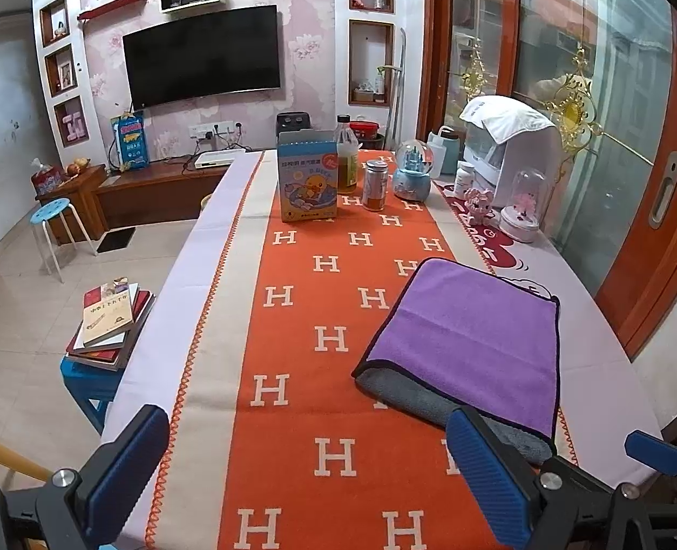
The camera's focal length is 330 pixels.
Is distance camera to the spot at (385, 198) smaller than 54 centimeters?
no
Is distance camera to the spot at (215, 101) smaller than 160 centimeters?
no
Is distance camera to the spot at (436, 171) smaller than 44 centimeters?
no
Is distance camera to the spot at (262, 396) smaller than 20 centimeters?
no
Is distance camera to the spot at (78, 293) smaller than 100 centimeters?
no
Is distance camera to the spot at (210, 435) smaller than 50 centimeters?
yes
